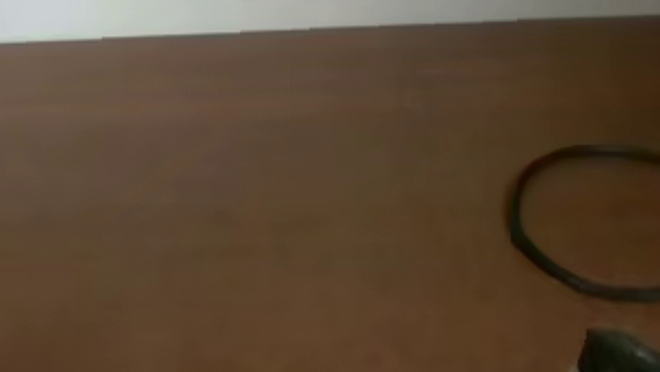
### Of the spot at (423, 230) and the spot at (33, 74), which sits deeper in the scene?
Of the spot at (423, 230) and the spot at (33, 74), the more distant from the viewpoint is the spot at (33, 74).

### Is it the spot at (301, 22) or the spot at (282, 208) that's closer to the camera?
Of the spot at (282, 208) and the spot at (301, 22), the one nearer the lens is the spot at (282, 208).

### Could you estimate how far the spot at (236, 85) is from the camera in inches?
The camera is separated from the spot at (236, 85) by 20.8 inches.

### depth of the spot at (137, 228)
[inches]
From the lens, the spot at (137, 228) is about 15.3 inches away.

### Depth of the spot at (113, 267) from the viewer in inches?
The estimated depth of the spot at (113, 267) from the camera is 14.2 inches.

